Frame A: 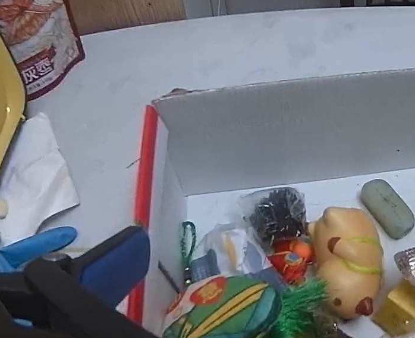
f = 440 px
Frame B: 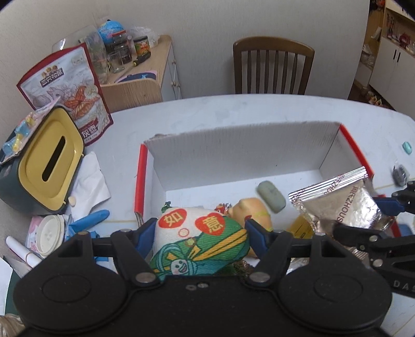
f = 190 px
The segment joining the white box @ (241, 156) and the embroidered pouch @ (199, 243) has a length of 6.6 inches.
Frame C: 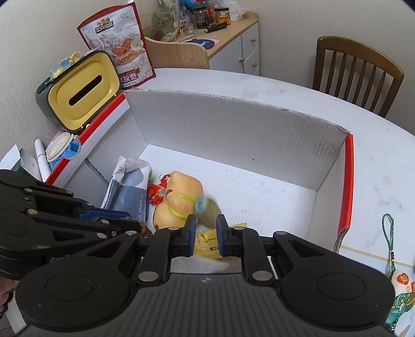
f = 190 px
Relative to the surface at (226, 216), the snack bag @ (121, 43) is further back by 5.0 inches.
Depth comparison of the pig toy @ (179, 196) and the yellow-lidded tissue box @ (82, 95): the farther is the yellow-lidded tissue box.
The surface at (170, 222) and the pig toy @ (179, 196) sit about 1.1 inches from each other.
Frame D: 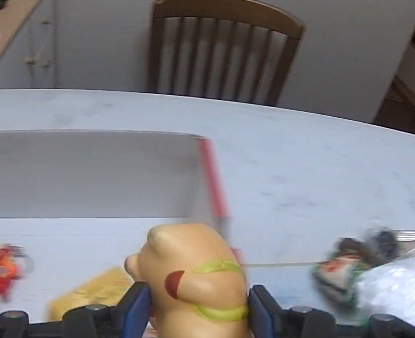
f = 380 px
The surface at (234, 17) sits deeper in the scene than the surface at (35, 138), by 28.9 inches.
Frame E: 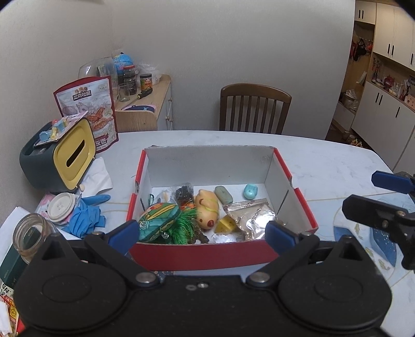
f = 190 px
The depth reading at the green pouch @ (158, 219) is 10.9 inches.
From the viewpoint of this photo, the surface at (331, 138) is 88.1 inches away.
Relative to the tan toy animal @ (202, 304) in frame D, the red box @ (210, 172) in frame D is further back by 6.8 inches.
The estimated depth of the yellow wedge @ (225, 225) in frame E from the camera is 13.2 inches.
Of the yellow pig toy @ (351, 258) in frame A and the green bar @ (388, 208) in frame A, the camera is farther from the green bar.
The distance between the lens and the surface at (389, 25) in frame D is 48.3 inches.
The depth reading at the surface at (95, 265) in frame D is 13.3 inches.
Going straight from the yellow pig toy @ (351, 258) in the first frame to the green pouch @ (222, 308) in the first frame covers 3.8 inches.
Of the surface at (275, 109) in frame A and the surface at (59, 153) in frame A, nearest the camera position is the surface at (275, 109) in frame A.
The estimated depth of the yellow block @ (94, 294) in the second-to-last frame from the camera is 11.0 inches.
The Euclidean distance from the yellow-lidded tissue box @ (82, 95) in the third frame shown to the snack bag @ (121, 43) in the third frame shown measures 6.1 inches.
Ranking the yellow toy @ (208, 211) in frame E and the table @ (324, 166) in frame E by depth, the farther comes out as the table.
